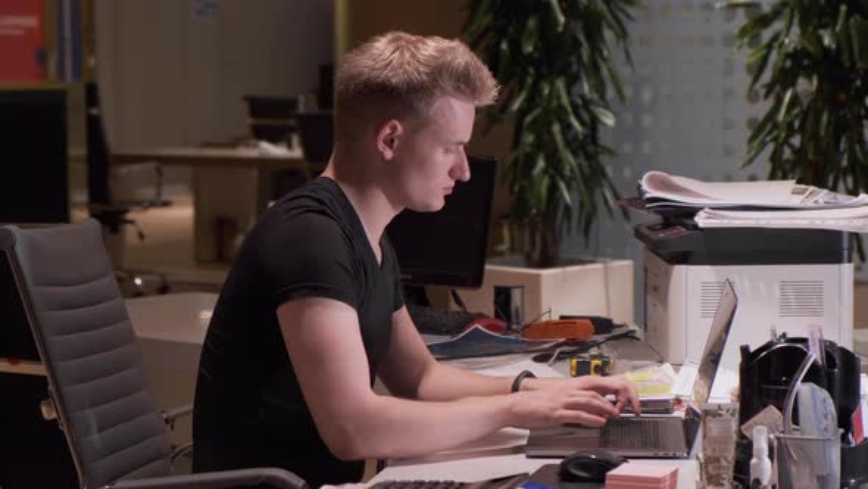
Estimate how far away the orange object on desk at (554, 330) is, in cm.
350.0
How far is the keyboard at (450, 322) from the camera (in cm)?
379.9
